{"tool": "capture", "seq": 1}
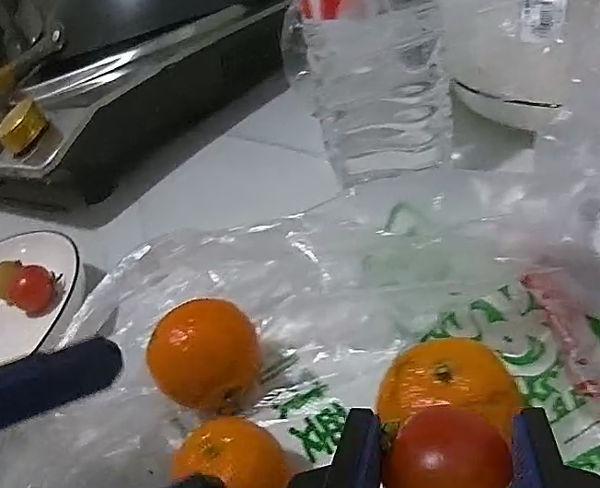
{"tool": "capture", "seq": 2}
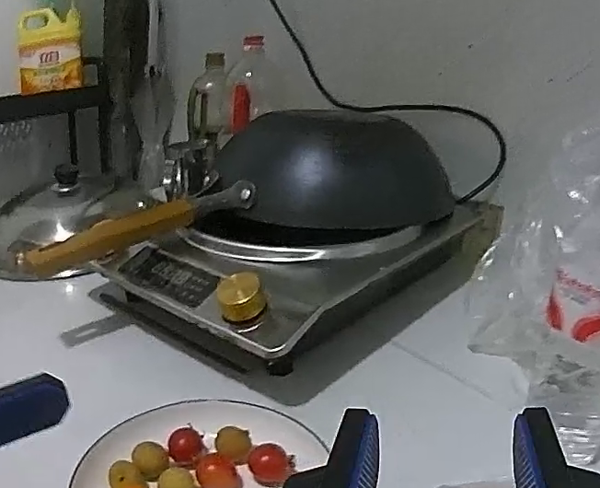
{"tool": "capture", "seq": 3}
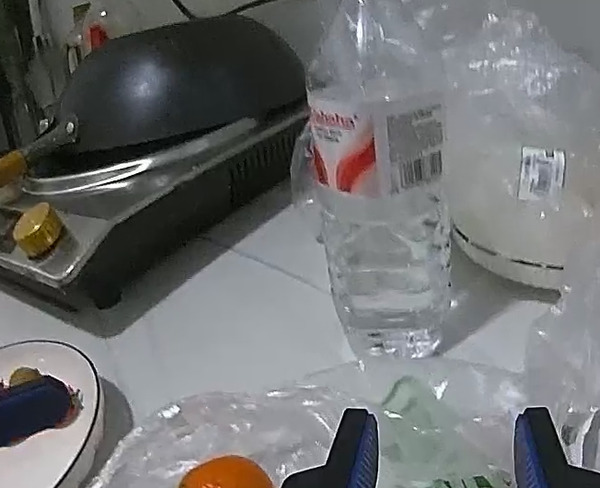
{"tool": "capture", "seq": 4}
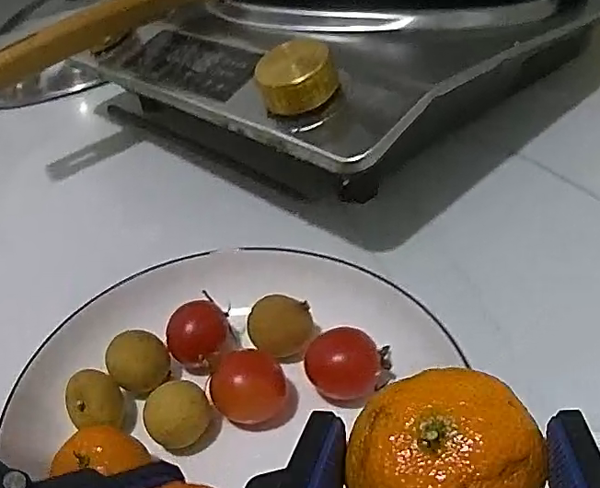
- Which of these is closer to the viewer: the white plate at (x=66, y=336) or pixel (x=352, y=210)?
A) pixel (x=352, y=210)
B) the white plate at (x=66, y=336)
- B) the white plate at (x=66, y=336)
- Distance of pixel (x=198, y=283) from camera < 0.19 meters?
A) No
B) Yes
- A) No
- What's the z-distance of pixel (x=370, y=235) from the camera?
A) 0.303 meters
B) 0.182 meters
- A) 0.303 meters
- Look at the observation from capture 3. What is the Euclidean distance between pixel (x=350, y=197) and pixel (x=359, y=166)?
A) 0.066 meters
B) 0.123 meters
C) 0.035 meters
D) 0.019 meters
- D) 0.019 meters
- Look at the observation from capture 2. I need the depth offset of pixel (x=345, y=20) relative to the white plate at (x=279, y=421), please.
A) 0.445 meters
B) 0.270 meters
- A) 0.445 meters
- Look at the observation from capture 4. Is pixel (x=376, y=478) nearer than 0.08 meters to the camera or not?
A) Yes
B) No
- B) No
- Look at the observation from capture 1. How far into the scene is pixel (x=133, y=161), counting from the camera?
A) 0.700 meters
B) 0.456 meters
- B) 0.456 meters
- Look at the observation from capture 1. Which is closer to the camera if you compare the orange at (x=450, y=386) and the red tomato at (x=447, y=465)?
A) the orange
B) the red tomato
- B) the red tomato
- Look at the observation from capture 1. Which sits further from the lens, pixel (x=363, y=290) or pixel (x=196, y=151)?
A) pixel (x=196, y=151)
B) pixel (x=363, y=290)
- A) pixel (x=196, y=151)
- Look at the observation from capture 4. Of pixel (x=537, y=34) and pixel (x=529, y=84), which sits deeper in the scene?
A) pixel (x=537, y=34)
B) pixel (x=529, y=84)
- B) pixel (x=529, y=84)
